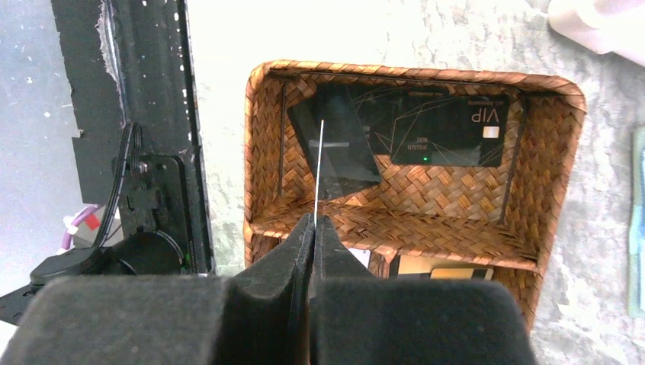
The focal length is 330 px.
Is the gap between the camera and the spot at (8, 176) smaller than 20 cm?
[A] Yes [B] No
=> [B] No
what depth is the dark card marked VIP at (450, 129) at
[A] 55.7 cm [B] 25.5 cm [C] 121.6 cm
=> [B] 25.5 cm
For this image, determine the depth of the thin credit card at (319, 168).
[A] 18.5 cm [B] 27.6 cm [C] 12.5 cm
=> [B] 27.6 cm
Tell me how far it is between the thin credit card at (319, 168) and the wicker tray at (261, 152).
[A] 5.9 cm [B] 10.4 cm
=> [A] 5.9 cm
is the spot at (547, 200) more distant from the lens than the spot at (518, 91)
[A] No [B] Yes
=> [A] No
